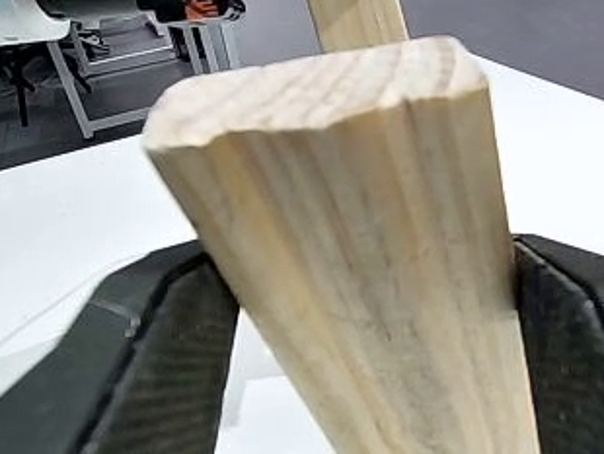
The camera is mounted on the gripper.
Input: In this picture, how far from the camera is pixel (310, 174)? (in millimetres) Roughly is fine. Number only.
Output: 81
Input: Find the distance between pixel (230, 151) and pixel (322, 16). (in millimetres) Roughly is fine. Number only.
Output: 172
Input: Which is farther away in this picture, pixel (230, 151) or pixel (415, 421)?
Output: pixel (415, 421)
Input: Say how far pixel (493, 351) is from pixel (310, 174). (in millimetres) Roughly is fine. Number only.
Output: 47
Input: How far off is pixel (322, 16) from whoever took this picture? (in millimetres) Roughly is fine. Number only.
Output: 235
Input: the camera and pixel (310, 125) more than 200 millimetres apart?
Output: no
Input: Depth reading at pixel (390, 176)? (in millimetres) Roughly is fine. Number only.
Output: 81
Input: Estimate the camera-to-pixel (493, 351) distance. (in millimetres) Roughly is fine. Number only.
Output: 100
